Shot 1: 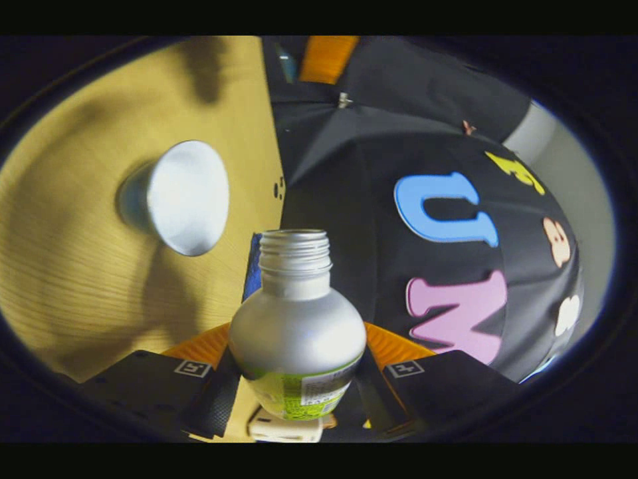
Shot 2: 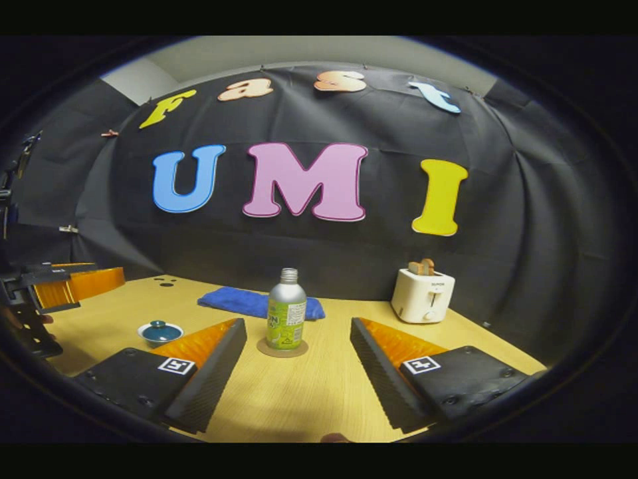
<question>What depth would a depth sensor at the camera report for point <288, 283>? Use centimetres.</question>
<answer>34.2 cm</answer>
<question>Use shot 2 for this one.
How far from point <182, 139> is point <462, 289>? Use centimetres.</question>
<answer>130.1 cm</answer>
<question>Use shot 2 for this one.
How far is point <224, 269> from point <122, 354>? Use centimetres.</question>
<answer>72.9 cm</answer>
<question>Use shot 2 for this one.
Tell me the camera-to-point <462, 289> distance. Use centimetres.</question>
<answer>67.2 cm</answer>
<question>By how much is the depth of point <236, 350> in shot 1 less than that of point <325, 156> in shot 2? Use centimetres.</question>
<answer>59.8 cm</answer>
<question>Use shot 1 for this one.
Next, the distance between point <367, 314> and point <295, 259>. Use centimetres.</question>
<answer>49.1 cm</answer>
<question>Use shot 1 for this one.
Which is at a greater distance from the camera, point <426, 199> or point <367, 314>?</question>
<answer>Point <426, 199></answer>
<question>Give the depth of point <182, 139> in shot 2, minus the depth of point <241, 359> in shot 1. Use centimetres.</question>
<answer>62.0 cm</answer>
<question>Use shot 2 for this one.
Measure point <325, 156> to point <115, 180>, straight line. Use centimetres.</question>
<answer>103.6 cm</answer>
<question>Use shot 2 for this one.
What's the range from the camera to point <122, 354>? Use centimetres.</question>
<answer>5.4 cm</answer>
